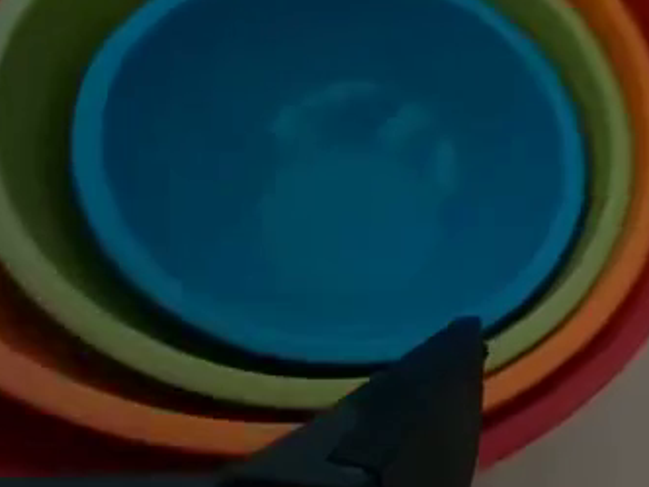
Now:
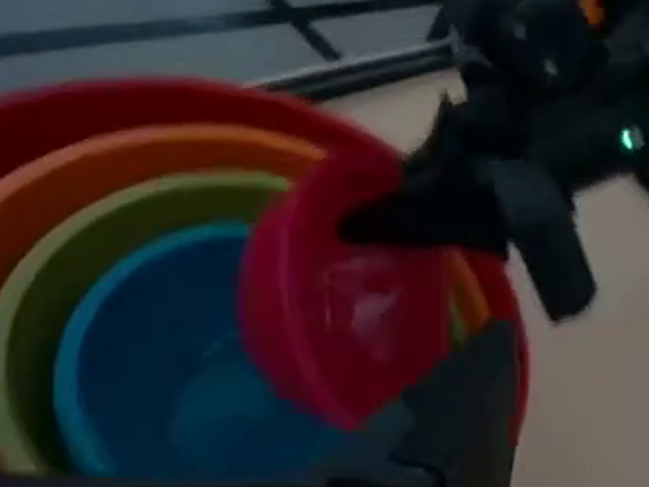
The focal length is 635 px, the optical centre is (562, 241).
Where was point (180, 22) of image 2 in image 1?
out of view
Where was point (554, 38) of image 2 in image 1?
out of view
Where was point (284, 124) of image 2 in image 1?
out of view
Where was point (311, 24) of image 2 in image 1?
out of view
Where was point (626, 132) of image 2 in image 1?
out of view
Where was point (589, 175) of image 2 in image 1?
out of view
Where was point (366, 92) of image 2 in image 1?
out of view
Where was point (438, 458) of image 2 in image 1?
on the gripper
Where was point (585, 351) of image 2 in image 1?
out of view
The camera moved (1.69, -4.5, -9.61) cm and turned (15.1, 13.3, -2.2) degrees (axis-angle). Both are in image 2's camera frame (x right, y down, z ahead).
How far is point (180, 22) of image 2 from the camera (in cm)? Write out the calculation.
Same point in image 1: out of view, so can't triangulate
Estimated depth: about 190.6 cm
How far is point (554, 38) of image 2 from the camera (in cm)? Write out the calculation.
Same point in image 1: out of view, so can't triangulate
Estimated depth: about 24.5 cm
